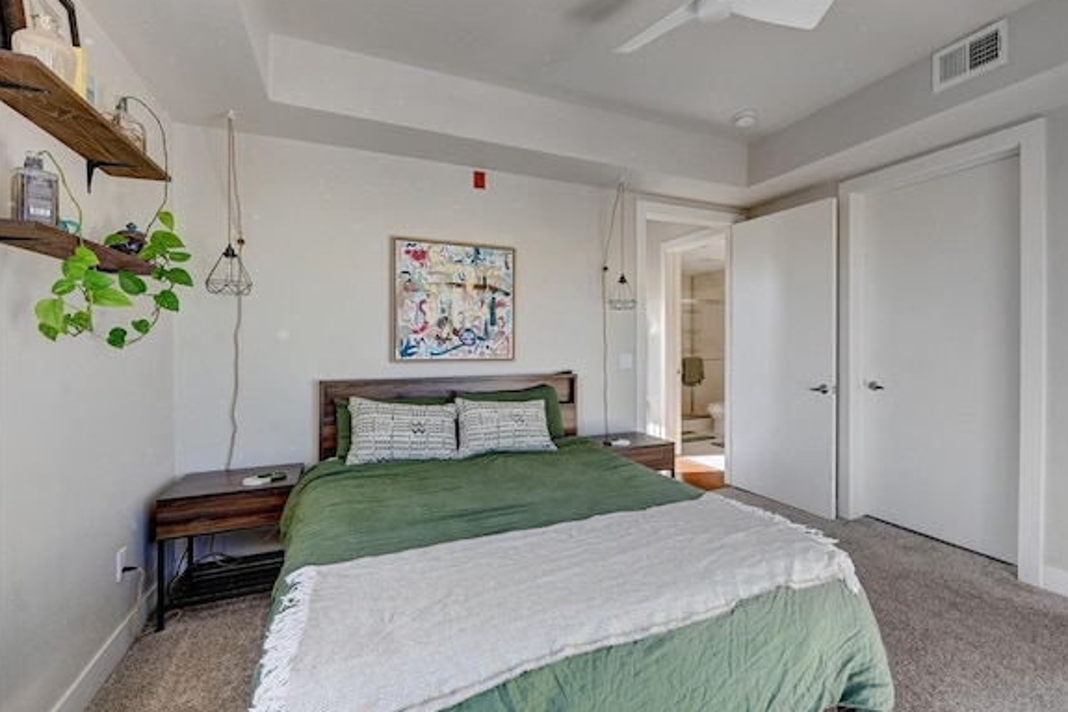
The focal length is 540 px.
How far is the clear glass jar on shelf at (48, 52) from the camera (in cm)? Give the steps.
Edges: (11, 35), (75, 73)
Actual size ≈ 18.6 cm
Size in the image = √((75 − 11)² + (73 − 35)²) = 74 px
Distance = focal length × actual size / size in the image = 540 × 18.6 / 74 = 135.7 cm
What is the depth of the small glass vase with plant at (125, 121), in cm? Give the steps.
Edges: (115, 102), (145, 152)
Actual size ≈ 19.7 cm
Size in the image = √((145 − 115)² + (152 − 102)²) = 58 px
Distance = focal length × actual size / size in the image = 540 × 19.7 / 58 = 183.4 cm
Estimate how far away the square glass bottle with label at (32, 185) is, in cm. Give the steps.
Edges: (35, 152), (33, 222)
Actual size ≈ 18.3 cm
Size in the image = √((35 − 33)² + (222 − 152)²) = 70 px
Distance = focal length × actual size / size in the image = 540 × 18.3 / 70 = 141.2 cm
